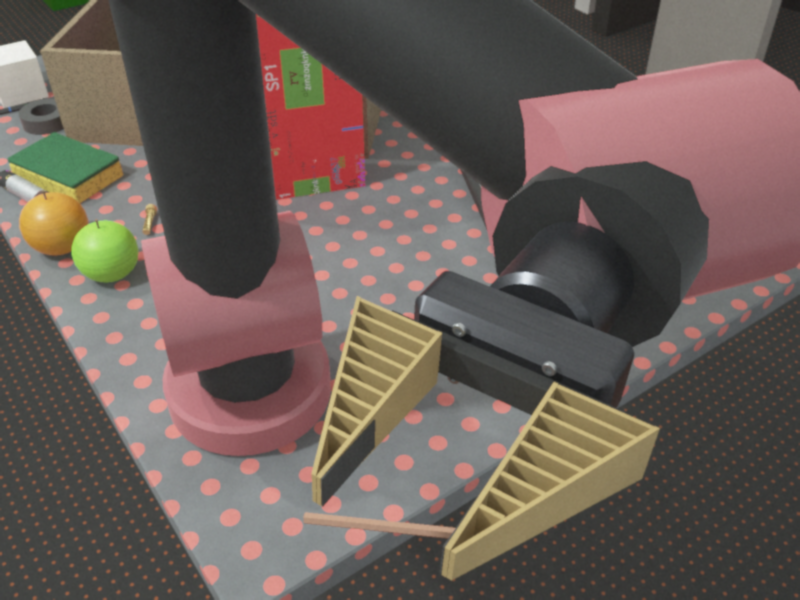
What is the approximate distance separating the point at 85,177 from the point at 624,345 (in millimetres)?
793

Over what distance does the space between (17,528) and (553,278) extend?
167.7 cm

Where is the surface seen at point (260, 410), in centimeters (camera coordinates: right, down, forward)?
(-11.1, 8.8, 65.8)

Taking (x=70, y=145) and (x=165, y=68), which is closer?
(x=165, y=68)

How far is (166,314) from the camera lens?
57.8 centimetres

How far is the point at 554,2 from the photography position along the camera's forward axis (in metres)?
3.700

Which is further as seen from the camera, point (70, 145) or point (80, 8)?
point (80, 8)

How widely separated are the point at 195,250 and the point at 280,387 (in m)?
0.163

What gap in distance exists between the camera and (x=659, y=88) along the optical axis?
351mm

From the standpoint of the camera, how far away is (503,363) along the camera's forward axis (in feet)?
0.918

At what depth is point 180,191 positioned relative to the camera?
20.63 inches

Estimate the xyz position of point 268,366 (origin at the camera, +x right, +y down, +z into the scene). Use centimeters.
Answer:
(-10.3, 5.2, 65.1)

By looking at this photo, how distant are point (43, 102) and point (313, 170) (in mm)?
410

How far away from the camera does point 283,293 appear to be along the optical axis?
0.599 m

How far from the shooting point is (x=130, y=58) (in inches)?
18.47

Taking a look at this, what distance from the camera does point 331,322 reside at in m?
0.787

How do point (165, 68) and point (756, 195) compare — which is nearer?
point (756, 195)

